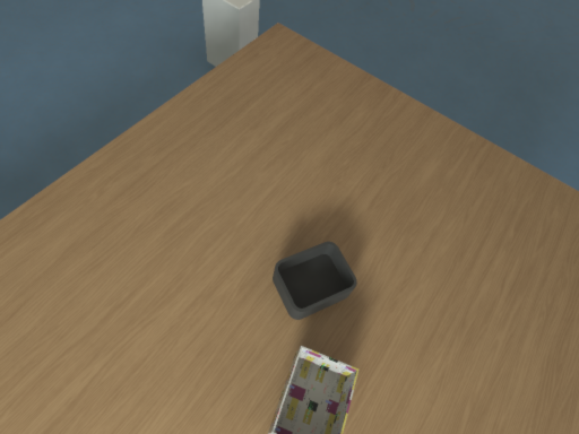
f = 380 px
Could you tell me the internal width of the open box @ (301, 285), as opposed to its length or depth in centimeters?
8cm.
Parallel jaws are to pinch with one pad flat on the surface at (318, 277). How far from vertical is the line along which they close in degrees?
0 deg.
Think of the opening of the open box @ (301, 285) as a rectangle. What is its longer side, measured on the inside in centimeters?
11cm.
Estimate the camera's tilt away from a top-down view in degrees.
31 deg.
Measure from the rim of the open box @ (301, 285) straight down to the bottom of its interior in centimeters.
4cm.
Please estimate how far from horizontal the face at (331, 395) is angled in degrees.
0 deg.
